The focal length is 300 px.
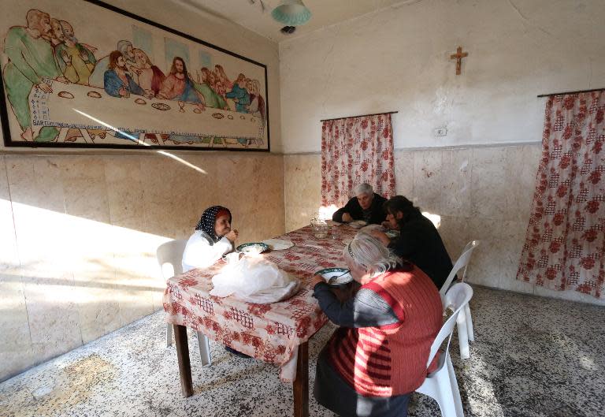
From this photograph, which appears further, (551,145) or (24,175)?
(551,145)

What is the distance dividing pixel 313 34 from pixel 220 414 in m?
4.36

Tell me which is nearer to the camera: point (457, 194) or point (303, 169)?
point (457, 194)

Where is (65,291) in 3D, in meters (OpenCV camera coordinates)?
(-1.87, 0.65, 2.37)

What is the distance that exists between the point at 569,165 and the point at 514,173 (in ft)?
1.40

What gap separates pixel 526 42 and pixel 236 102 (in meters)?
3.12

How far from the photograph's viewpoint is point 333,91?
13.3 feet

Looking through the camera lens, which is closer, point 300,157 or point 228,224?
point 228,224

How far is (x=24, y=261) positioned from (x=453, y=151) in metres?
3.97

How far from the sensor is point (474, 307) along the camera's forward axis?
2865 millimetres

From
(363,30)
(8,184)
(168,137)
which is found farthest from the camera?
(363,30)

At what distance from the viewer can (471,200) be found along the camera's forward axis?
3275mm

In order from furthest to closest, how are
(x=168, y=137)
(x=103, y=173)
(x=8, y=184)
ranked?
1. (x=168, y=137)
2. (x=103, y=173)
3. (x=8, y=184)

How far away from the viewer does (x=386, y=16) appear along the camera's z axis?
356 cm

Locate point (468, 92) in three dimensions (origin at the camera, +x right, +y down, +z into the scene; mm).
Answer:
(1759, -1228, 3178)

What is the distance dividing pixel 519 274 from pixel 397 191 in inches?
59.8

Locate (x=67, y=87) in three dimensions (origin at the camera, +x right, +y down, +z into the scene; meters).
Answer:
(-1.80, -0.93, 2.30)

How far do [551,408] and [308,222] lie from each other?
327 centimetres

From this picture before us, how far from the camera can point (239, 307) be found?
1.34 m

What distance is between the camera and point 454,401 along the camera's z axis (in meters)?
1.38

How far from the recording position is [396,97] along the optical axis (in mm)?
3600

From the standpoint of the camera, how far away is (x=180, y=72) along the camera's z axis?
3068 millimetres

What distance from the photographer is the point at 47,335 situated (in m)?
2.27
